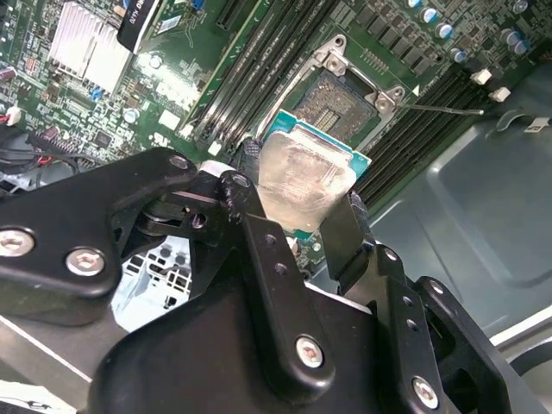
Question: Give me the range from the camera to the spot at pixel x=28, y=141. Reply in plain English.
Answer: That's 26.5 cm.

Question: Give me the range from the camera to the spot at pixel x=399, y=278. Reply in plain English.
Answer: That's 10.9 cm.

Question: Give me the range from the camera to the spot at pixel x=299, y=181. Reply in plain English.
Answer: That's 14.5 cm.

Question: Give me the range from the camera to the spot at pixel x=47, y=27. Reply in plain English.
Answer: That's 22.1 cm.

